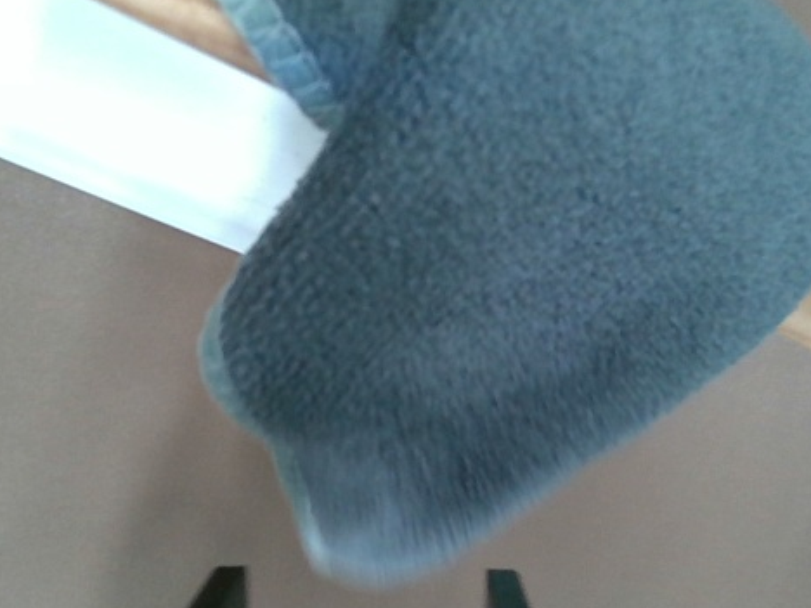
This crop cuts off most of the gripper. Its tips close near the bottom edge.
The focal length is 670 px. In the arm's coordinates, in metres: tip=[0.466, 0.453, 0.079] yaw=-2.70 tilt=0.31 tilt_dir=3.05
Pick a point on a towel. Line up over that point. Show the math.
Towel: pixel (567, 200)
Spot straight below the gripper: (319, 471)
Gap right in the picture ≈ 0.025 m
Gap up in the picture ≈ 0.097 m
Picture right, in the arm's axes = (cos(yaw), sin(yaw)) = (cos(-2.70), sin(-2.70)) = (-0.904, -0.427)
Picture up, in the arm's axes = (-sin(yaw), cos(yaw)) = (0.427, -0.904)
Move = gap right × picture right + gap up × picture up = 0.025 × (-0.904, -0.427) + 0.097 × (0.427, -0.904) = (0.019, -0.098) m
Goal = tip + move = (0.466, 0.453) + (0.019, -0.098) = (0.485, 0.355) m
Distance to move = √(0.019² + (-0.098)²) = 0.100 m
Lined up before moving (within 0.02 m)? 0.100 ≥ 0.02, so no
